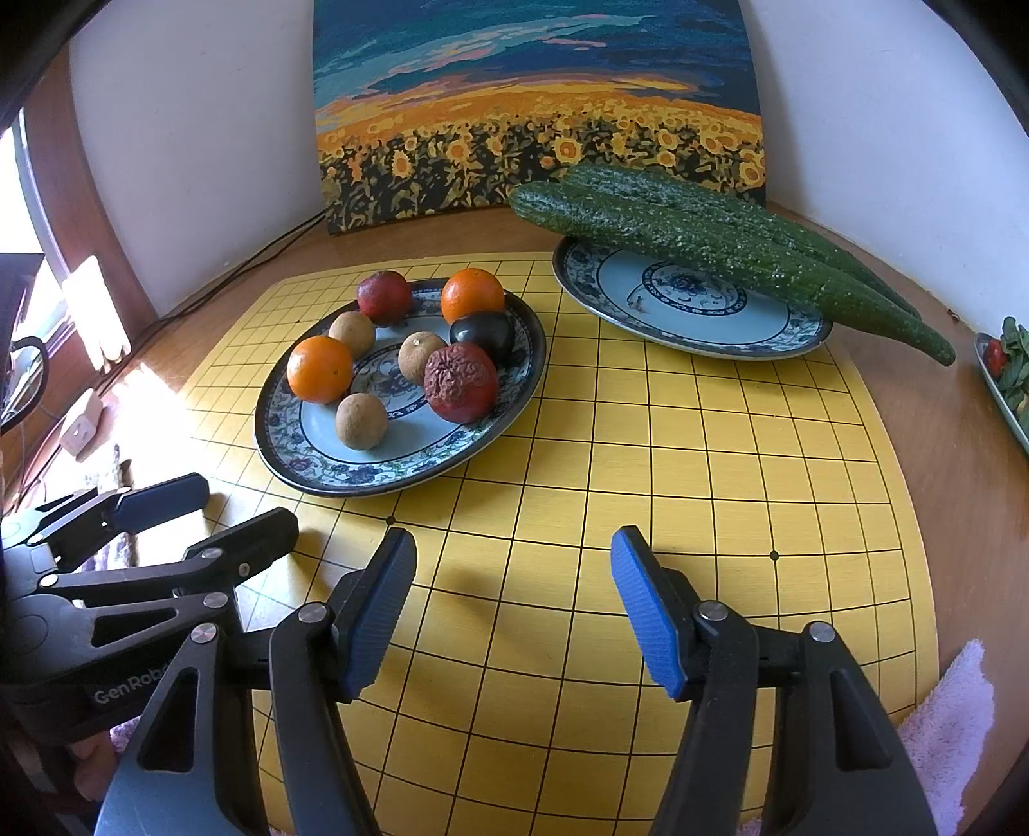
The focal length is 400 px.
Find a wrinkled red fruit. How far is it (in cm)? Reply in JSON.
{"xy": [462, 384], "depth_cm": 14.3}
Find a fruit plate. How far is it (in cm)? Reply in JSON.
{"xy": [298, 445], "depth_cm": 16.3}
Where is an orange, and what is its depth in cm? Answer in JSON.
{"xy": [319, 370], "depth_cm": 16.3}
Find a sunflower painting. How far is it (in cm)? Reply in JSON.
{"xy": [444, 103], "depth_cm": 29.6}
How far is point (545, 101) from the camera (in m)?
0.290
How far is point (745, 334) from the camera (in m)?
0.180
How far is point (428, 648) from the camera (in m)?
0.110
